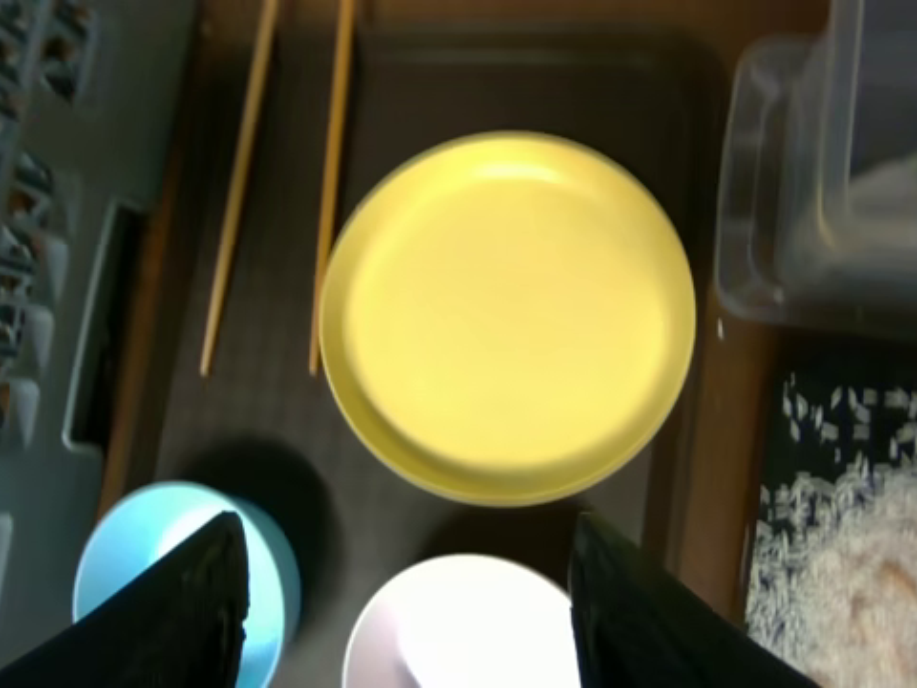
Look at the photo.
Would taping a card over the right half of the image leave the black tray at (618, 88) mostly uncovered?
=> No.
If you stood in front of the camera looking at it, would the black tray at (618, 88) be on your left?
=> Yes.
